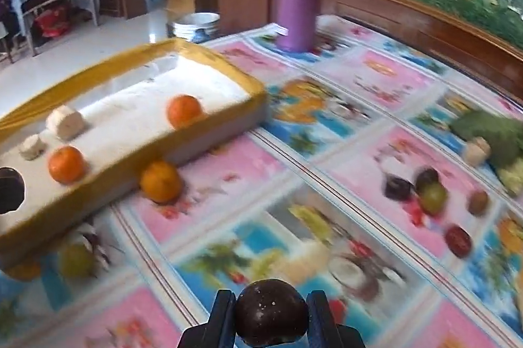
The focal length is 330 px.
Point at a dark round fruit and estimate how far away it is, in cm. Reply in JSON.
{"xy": [271, 314], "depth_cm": 10.9}
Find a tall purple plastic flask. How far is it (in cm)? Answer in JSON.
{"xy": [306, 10], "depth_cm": 40.5}
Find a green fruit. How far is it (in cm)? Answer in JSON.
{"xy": [76, 262], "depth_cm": 19.3}
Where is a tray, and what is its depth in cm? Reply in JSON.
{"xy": [120, 96], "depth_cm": 35.6}
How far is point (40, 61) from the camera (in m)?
2.382
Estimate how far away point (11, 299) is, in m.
0.185
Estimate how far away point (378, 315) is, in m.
0.197
